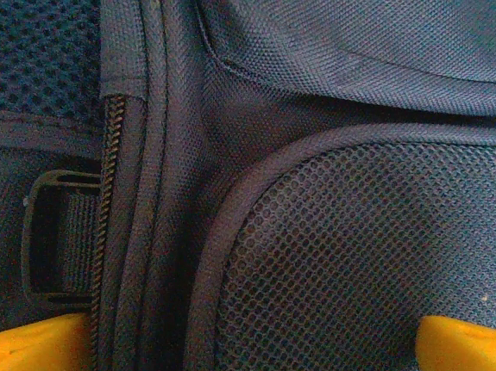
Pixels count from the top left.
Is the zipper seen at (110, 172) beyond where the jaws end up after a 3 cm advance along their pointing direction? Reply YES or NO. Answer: NO.
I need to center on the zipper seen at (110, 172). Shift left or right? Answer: Left.
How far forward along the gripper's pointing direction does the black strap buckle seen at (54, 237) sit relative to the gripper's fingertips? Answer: 1.3 cm.
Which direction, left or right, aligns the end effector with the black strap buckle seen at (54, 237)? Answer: Left.
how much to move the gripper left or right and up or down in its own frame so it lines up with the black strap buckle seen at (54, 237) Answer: Left: 5.7 cm, then up: 2.2 cm.
